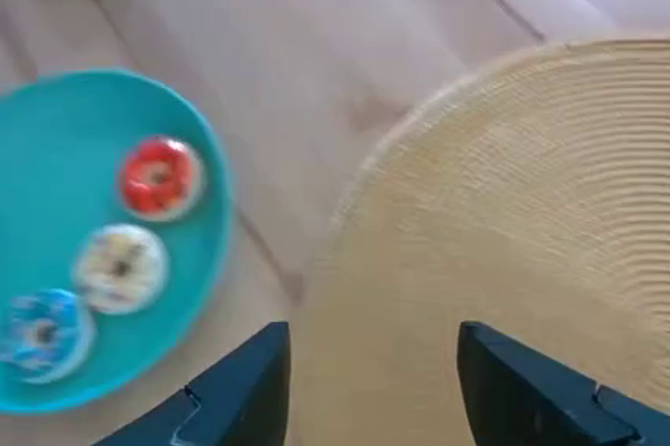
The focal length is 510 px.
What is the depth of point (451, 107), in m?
0.29
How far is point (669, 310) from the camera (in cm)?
24.7
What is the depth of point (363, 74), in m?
0.31
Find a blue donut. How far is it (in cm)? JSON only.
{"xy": [47, 335], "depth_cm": 26.1}
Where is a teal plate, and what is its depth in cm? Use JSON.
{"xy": [13, 192], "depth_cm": 30.6}
